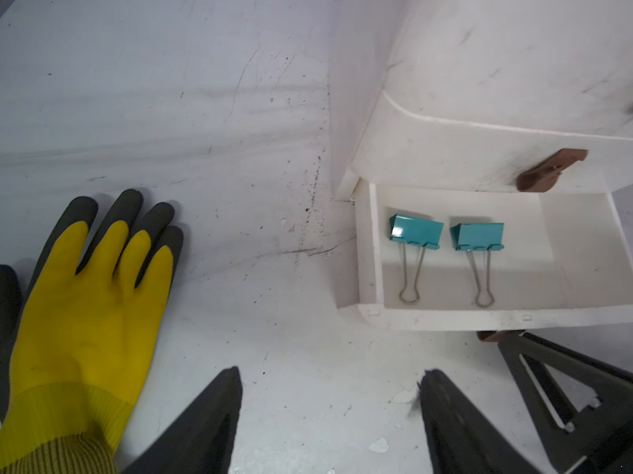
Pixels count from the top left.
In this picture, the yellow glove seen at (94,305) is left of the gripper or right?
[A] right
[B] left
B
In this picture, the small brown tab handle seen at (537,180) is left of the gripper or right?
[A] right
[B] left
A
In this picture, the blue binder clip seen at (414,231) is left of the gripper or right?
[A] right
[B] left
A
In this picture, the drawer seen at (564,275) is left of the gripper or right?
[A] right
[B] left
A
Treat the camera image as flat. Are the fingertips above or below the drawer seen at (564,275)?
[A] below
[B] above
A
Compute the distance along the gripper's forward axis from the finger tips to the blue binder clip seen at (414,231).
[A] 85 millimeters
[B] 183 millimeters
B
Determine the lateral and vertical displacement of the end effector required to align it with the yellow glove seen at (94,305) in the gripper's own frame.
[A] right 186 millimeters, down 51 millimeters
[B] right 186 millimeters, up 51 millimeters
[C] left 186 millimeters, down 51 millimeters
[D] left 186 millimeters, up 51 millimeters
C
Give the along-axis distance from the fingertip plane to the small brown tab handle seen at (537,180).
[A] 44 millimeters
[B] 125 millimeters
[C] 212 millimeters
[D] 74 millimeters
B
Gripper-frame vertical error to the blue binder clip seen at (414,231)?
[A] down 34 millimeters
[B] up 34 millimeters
A
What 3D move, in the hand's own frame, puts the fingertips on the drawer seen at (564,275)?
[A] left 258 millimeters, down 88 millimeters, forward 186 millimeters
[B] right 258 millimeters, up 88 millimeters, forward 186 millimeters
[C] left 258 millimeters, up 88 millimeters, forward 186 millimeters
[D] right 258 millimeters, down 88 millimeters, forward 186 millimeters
D
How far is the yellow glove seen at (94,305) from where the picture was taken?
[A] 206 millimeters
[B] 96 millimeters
A
